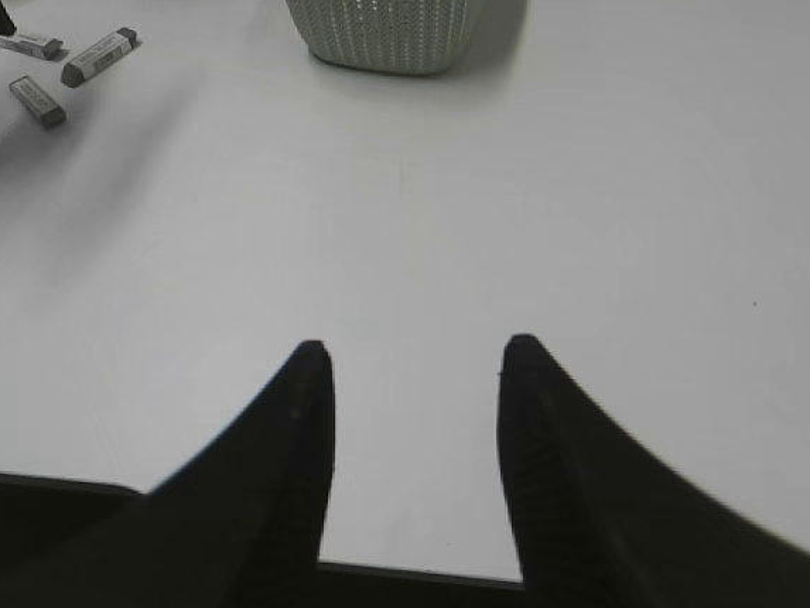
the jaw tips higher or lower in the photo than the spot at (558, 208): Lower.
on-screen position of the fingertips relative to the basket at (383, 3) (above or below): Below.
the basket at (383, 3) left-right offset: Left by 1.7 centimetres.
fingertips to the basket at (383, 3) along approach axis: 38.0 centimetres.
